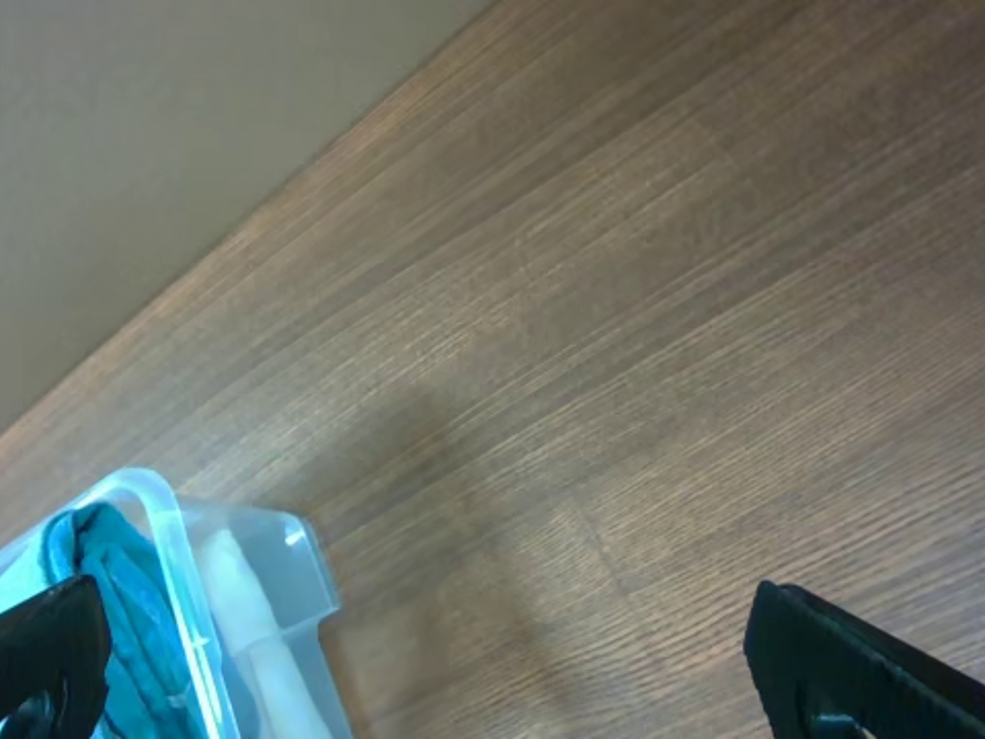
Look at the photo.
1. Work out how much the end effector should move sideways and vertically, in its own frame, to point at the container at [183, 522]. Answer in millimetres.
left by 118; down by 117
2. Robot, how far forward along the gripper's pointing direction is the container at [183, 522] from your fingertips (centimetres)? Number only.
17.1
